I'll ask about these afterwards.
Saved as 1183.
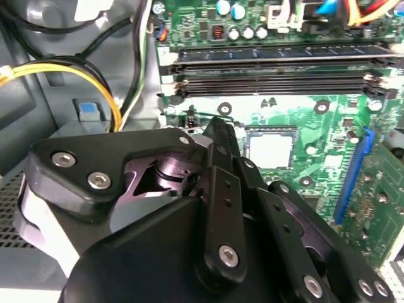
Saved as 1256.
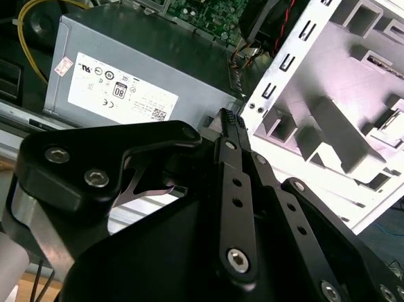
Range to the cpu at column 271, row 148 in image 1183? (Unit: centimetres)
about 21.1 centimetres
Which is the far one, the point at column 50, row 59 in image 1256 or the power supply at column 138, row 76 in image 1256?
the point at column 50, row 59 in image 1256
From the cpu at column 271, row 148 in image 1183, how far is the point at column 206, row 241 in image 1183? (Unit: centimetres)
about 16.0 centimetres
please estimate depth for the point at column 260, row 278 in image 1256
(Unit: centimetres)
about 7.0 centimetres
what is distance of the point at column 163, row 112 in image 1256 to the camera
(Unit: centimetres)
about 21.5 centimetres
